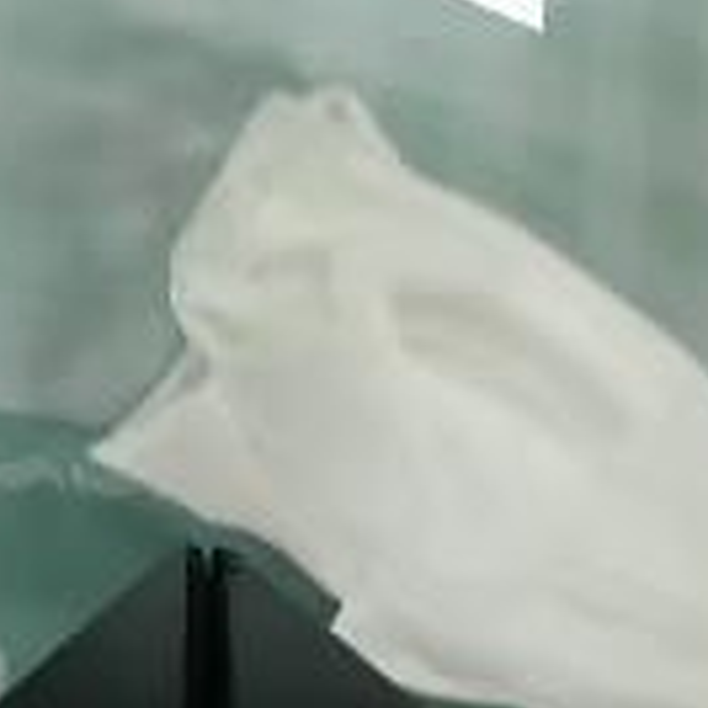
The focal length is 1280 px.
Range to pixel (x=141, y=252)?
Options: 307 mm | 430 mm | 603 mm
430 mm
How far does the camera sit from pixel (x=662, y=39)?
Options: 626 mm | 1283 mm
626 mm
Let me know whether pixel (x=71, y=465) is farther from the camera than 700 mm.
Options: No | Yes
No
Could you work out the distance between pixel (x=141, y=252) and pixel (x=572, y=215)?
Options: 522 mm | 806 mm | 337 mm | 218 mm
218 mm
